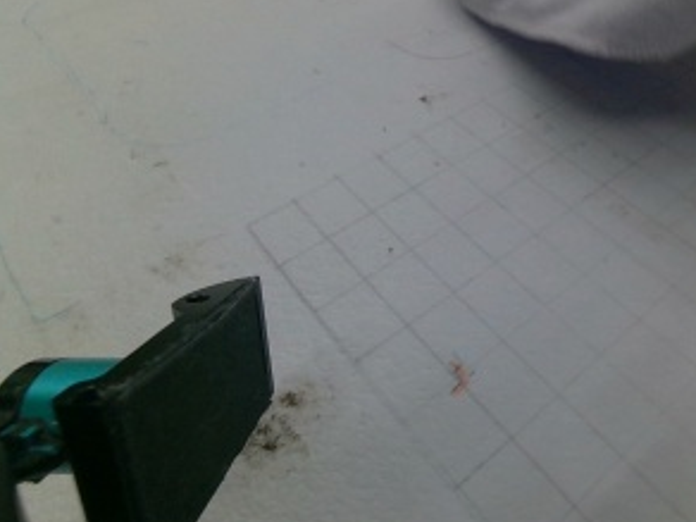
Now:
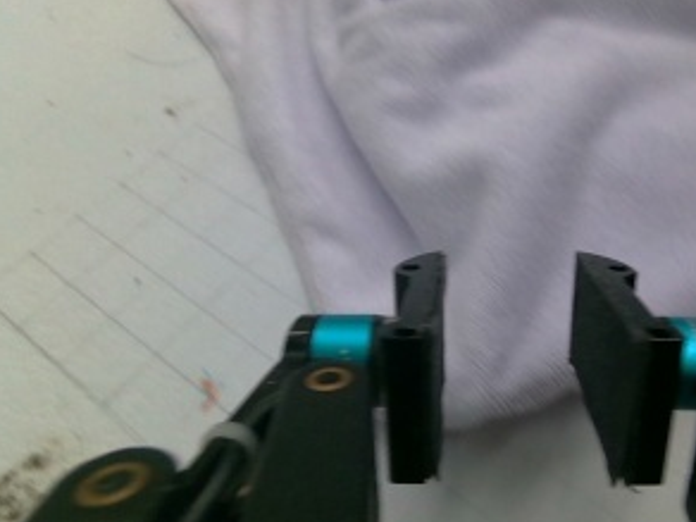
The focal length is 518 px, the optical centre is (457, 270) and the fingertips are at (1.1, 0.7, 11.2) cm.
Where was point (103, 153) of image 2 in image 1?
[362, 125]
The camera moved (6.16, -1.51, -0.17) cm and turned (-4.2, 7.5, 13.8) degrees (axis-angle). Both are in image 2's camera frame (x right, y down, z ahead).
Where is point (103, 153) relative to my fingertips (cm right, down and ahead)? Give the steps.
In image 1: (362, 125)
Lens distortion: small
Corrected for the turn = (362, 125) rotated by (4.2, -7.5, -13.8) degrees = (248, 114)
Parallax in x = 248 - 103 = 145 px
Pixels from centre = 248 - 457 = -209 px
Depth = (focal length × move right - pixels from centre × move ahead) / parallax = (518 × 6.16 - (-209) × (-0.17)) / 145 = (3190.88 - 35.53) / 145 = 3155.35 / 145 = 21.8 cm
Right of the camera ≈ -15.1 cm
Down from the camera ≈ -5.0 cm
From the fingertips = (right, down, depth) - fingertips = (-15.1, -5.0, 21.8) - (1.1, 0.7, 11.2) = (-16.2, -5.7, 10.6) cm
Between the fingers? no
